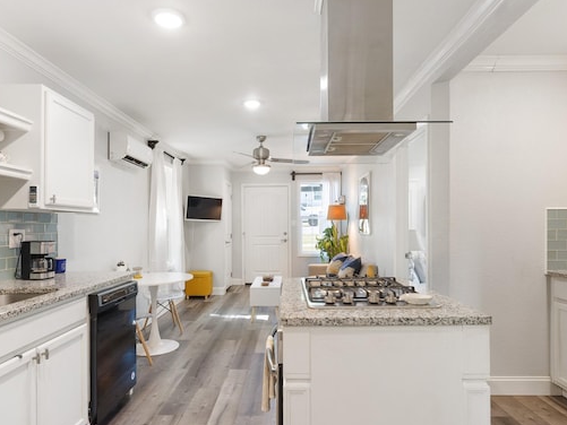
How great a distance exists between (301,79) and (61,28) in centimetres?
171

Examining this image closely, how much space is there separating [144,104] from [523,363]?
3.98 m

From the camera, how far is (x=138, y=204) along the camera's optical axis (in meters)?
4.56

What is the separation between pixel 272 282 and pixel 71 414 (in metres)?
3.26

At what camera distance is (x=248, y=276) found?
7683 mm

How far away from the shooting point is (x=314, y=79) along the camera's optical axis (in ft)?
10.1

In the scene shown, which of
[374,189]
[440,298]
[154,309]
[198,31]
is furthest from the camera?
[374,189]

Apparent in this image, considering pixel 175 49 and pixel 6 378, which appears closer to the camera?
pixel 6 378

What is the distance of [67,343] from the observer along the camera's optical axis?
1.99m

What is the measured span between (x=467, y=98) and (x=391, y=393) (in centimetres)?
228

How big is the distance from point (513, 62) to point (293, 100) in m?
1.79

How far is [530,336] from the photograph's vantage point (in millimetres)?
2768

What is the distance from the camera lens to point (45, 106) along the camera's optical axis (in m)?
2.25

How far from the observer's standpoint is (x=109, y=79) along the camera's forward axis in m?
3.04

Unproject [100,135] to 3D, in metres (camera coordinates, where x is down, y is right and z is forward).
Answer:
(-0.76, -1.80, 3.61)

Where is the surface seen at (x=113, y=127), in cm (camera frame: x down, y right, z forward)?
(-90, -179, 390)

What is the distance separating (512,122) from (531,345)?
1.67 meters

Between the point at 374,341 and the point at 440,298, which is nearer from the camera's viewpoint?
the point at 374,341

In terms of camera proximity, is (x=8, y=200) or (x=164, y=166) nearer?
(x=8, y=200)

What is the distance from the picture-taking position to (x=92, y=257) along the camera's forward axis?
11.2 feet

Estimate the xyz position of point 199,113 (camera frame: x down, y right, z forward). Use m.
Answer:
(-1.07, -0.90, 4.00)

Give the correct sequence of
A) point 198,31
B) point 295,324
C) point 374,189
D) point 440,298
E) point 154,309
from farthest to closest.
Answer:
point 374,189 → point 154,309 → point 198,31 → point 440,298 → point 295,324

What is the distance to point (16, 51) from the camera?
2425mm
